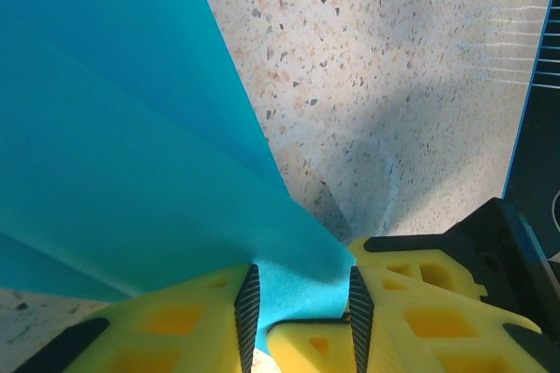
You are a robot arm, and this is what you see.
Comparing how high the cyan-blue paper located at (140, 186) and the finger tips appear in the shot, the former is higher.
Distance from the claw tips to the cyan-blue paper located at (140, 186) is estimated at 0.047 m.
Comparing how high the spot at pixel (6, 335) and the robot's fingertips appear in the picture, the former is lower.
